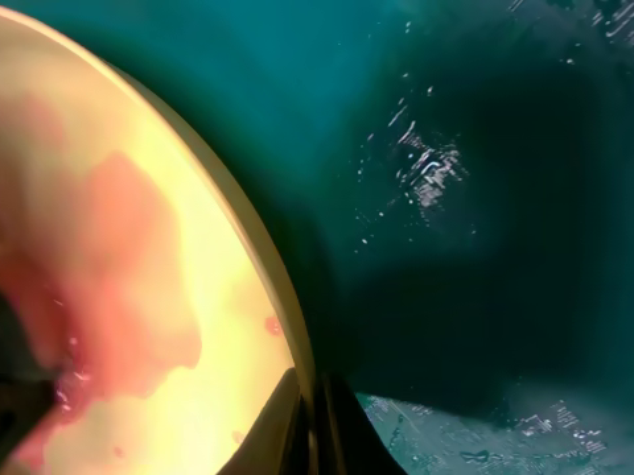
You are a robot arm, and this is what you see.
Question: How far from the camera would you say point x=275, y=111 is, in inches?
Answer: 3.5

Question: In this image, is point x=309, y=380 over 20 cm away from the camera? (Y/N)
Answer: N

